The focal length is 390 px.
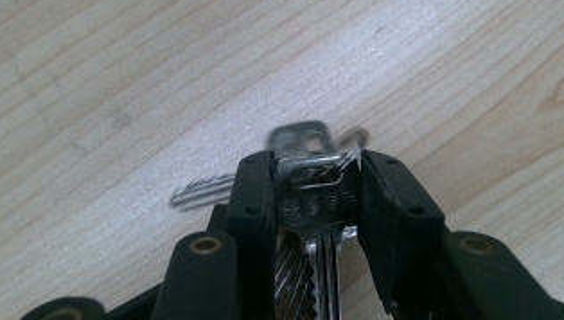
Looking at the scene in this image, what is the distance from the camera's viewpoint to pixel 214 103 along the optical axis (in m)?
0.122

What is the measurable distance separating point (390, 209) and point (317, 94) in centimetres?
5.5

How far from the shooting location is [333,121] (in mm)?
122

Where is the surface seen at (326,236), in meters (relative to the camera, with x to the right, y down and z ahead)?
(0.011, 0.019, 0.096)

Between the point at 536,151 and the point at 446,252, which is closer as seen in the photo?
the point at 446,252

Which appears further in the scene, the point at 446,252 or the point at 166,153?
the point at 166,153

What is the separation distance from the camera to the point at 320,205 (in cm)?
9.7

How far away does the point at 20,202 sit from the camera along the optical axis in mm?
120

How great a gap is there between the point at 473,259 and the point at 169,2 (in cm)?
11.3

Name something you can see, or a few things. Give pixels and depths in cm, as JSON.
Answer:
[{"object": "wooden table", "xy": [78, 62], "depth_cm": 12.4}]

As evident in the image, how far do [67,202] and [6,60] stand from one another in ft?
0.167

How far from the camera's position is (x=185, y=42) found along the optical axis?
124 mm

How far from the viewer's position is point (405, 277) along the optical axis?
0.077m

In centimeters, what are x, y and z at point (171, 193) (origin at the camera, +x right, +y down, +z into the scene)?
(-3.4, 1.0, 12.0)

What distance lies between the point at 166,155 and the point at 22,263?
55 mm

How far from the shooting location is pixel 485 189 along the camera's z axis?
0.391 ft

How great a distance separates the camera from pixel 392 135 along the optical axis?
12.1cm
